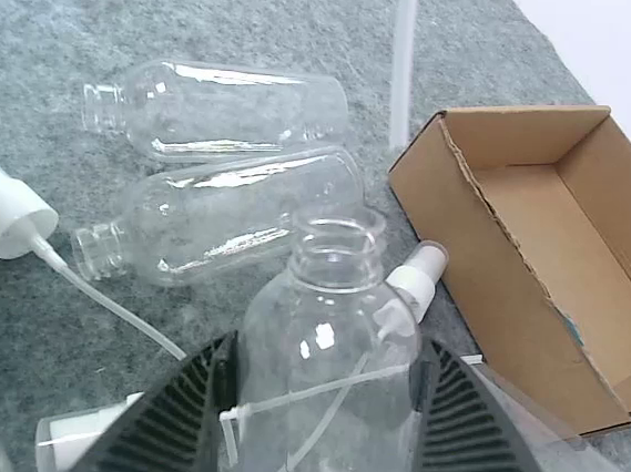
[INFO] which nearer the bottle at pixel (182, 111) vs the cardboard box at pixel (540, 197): the bottle
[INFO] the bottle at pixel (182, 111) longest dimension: 5.7 in
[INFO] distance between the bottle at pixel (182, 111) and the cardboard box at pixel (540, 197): 9.4 in
